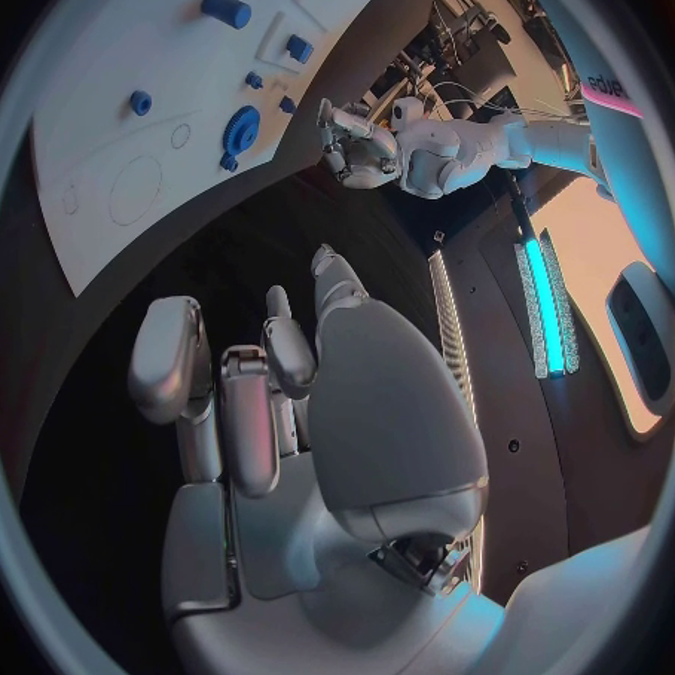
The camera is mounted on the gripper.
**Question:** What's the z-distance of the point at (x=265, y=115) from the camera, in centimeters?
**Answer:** 21.9 cm.

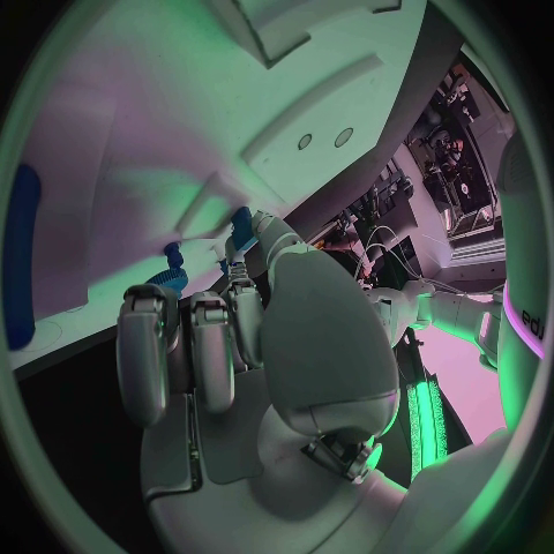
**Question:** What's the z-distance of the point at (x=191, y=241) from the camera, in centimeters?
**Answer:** 13.3 cm.

